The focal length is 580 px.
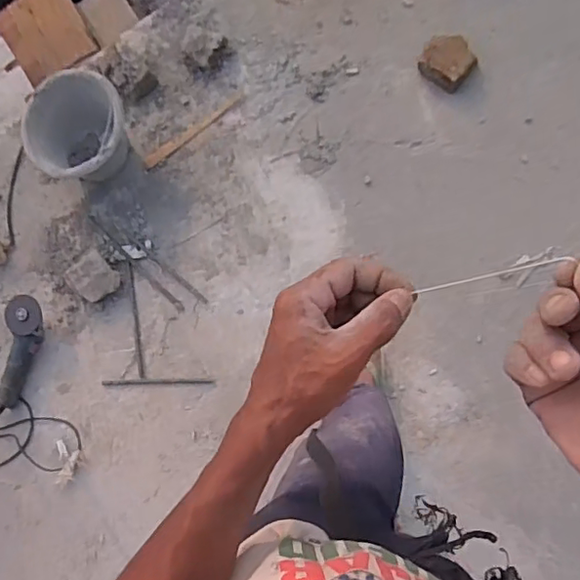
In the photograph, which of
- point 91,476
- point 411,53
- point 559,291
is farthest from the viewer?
point 411,53

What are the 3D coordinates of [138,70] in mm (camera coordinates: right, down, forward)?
(-392, -530, 1575)

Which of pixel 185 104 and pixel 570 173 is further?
pixel 185 104

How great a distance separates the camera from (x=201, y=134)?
61.51 inches

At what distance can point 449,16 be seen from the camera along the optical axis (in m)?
1.586

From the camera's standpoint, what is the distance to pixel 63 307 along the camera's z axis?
1.486 m

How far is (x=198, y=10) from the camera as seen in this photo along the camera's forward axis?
5.394 feet

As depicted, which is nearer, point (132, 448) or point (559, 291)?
point (559, 291)

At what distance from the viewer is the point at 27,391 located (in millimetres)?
1433

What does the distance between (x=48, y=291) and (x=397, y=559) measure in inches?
53.00

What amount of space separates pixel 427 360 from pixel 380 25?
827mm

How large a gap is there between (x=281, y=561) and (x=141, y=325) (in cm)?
117.1

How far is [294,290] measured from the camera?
402mm

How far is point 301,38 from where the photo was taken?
5.233ft

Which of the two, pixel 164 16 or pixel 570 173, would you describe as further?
pixel 164 16

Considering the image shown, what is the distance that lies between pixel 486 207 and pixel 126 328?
3.020 feet

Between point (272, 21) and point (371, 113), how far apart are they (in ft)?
1.143

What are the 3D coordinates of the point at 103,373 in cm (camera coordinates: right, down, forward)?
(-48.3, 22.1, 144.0)

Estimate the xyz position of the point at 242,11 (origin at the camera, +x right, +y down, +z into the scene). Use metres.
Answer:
(-0.131, -0.678, 1.635)

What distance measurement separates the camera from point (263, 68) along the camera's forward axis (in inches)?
62.62

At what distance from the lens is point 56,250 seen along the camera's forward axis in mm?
1531

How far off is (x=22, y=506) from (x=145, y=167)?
0.936 meters

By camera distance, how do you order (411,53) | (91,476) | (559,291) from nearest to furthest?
(559,291) → (91,476) → (411,53)
